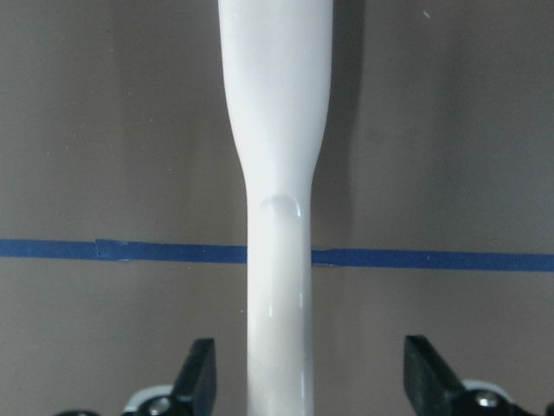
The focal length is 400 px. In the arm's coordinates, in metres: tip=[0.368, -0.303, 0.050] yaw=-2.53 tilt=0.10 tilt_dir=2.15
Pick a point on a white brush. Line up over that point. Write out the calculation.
White brush: pixel (275, 41)
Going straight down, the gripper lands at: (309, 355)
Offset right in the image ~ -0.011 m
Offset up in the image ~ 0.117 m
Image right, in the arm's axes = (cos(yaw), sin(yaw)) = (cos(-2.53), sin(-2.53)) = (-0.819, -0.574)
Image up, in the arm's axes = (-sin(yaw), cos(yaw)) = (0.574, -0.819)
Move = offset right * image right + offset up * image up = -0.011 * (-0.819, -0.574) + 0.117 * (0.574, -0.819) = (0.076, -0.090) m
Target = tip + move = (0.368, -0.303) + (0.076, -0.090) = (0.444, -0.393) m
Distance to move = sqrt(0.076**2 + (-0.090)**2) = 0.118 m
Lined up before the move (within 0.02 m)? 0.118 >= 0.02, so no
